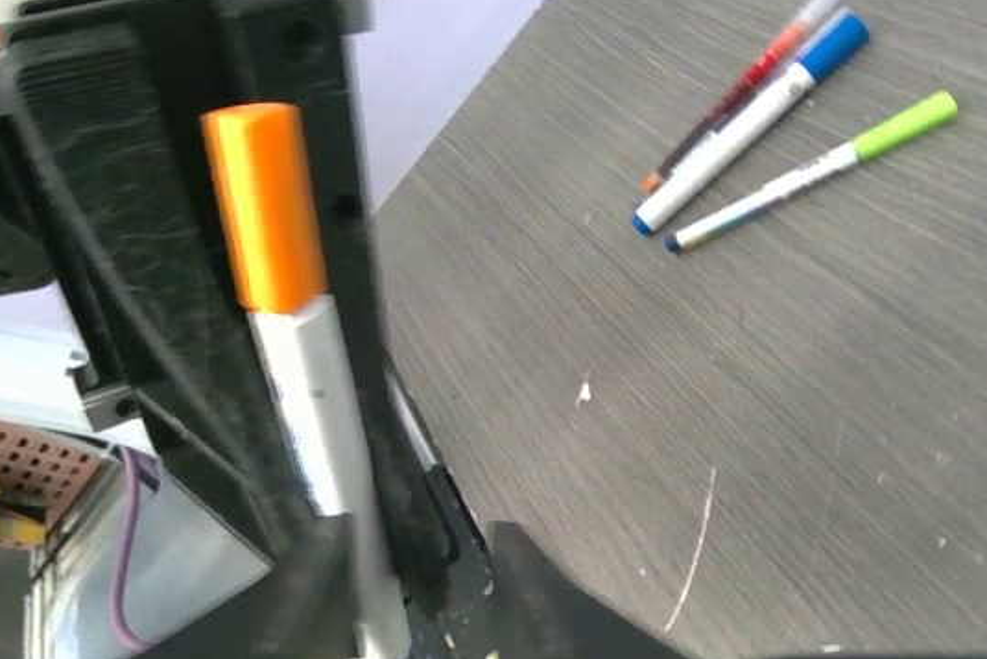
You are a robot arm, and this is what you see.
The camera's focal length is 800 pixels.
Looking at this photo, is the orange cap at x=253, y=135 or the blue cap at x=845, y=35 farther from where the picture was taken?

blue cap

